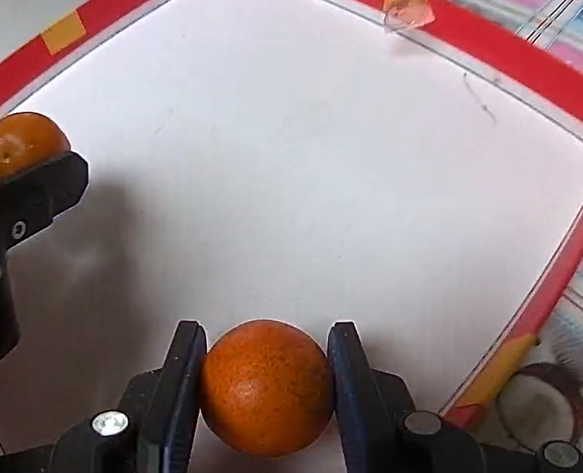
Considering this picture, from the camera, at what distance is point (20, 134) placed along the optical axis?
13.0cm

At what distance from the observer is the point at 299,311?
0.15 metres

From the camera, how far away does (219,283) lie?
15.6 centimetres

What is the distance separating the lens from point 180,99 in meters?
0.21

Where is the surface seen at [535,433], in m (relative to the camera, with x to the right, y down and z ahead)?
(0.076, 0.061, 0.122)

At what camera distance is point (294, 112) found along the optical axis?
194 mm

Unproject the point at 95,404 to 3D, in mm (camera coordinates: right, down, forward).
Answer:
(-64, 56, 138)

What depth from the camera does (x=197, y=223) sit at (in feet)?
0.56

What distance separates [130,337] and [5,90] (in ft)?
0.55

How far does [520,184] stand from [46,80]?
246 mm

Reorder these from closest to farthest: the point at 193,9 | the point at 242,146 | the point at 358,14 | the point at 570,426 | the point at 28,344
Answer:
the point at 570,426
the point at 28,344
the point at 242,146
the point at 358,14
the point at 193,9

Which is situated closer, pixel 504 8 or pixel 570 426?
pixel 570 426

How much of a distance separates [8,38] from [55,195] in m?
2.48

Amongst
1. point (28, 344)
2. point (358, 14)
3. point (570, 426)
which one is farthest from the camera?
point (358, 14)

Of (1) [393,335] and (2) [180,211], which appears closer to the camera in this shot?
(1) [393,335]

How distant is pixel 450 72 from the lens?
0.652 feet

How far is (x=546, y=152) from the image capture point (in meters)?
0.17

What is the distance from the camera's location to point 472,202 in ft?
0.54

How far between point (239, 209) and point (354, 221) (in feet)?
0.14

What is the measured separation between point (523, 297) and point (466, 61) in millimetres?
115

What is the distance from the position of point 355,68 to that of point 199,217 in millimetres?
101

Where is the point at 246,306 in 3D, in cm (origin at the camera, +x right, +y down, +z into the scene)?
(-1.5, 2.3, 15.1)
